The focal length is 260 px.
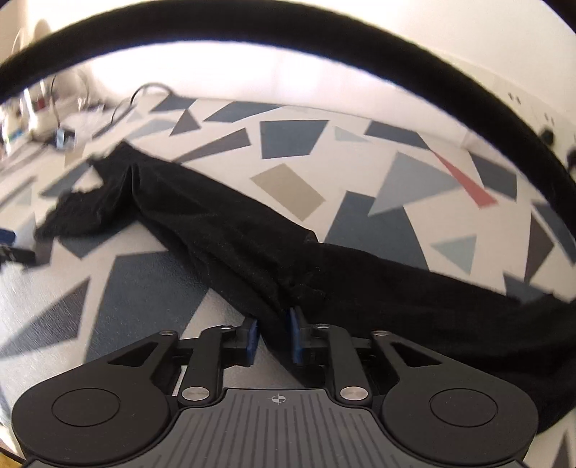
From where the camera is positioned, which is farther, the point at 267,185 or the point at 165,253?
the point at 267,185

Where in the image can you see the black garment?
(223, 230)

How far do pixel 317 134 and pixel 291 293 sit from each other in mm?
301

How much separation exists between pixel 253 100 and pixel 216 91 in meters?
0.094

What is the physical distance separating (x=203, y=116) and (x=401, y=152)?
355mm

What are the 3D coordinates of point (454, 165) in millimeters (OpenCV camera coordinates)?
(285, -113, 331)

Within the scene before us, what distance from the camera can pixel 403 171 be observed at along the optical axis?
311 mm

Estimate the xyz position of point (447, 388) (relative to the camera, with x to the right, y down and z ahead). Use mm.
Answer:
(43, 37, 46)

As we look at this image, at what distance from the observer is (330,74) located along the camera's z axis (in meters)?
0.423

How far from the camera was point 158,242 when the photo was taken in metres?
0.197

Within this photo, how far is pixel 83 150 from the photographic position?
16.37 inches

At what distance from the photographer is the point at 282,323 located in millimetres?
135

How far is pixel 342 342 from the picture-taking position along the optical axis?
77 mm

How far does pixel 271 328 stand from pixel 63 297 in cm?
19.7

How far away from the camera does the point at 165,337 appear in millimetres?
78

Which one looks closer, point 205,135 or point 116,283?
point 116,283

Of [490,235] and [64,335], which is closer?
[64,335]

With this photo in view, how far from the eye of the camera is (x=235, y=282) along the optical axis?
0.513 feet
